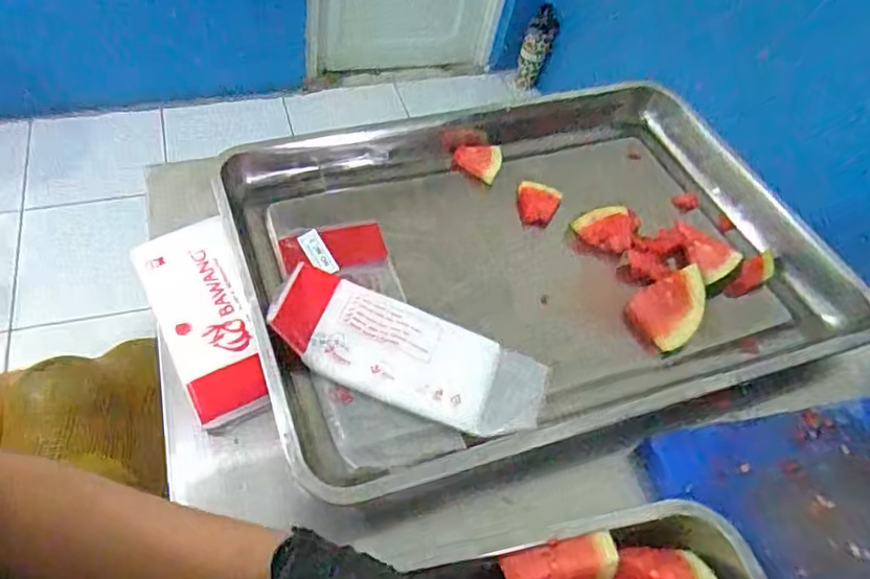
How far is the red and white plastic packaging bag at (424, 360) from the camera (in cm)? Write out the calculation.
Endpoints: (270, 305), (539, 415)
True size ≈ 26.9 cm
Size in pixels = √((539 - 270)² + (415 - 305)²) = 291 px
Focal length ≈ 630 px
Depth = focal length × true size / size in pixels = 630 × 26.9 / 291 = 58.2 cm
